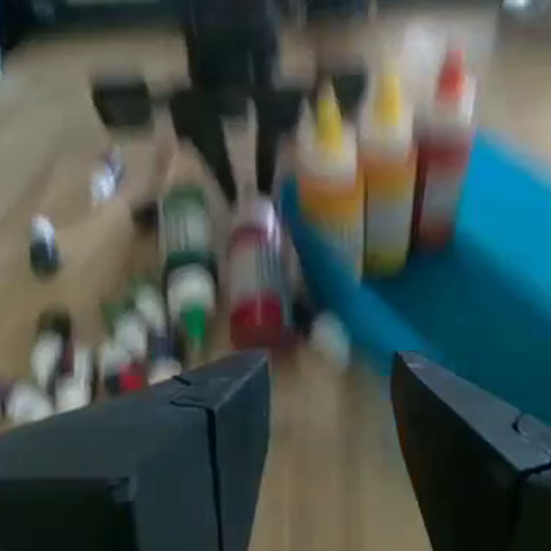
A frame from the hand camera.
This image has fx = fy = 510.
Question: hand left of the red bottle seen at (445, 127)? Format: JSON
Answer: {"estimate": true}

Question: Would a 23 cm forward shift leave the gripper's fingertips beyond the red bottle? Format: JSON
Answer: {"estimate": true}

